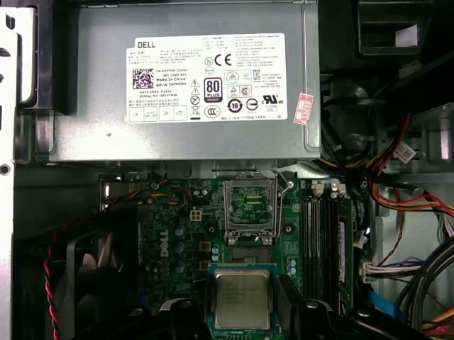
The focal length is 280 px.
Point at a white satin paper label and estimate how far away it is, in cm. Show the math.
Pixel: (213, 78)
Edge pixels: (127, 81), (285, 76)
Apparent size = sqrt((285 - 127)**2 + (81 - 76)**2) = 158 px
Actual size ~ 7.7 cm
Depth = focal length * actual size / apparent size = 280 * 7.7 / 158 = 13.6 cm
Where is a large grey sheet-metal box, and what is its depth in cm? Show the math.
Pixel: (184, 142)
Edge pixels: (77, 82), (318, 79)
Apparent size = sqrt((318 - 77)**2 + (82 - 79)**2) = 241 px
Actual size ~ 11.8 cm
Depth = focal length * actual size / apparent size = 280 * 11.8 / 241 = 13.7 cm
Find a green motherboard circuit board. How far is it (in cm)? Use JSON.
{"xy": [178, 227], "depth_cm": 27.4}
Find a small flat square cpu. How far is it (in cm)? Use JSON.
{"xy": [242, 298], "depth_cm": 15.1}
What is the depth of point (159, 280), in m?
0.274
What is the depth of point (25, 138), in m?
0.127
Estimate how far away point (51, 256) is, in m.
0.135
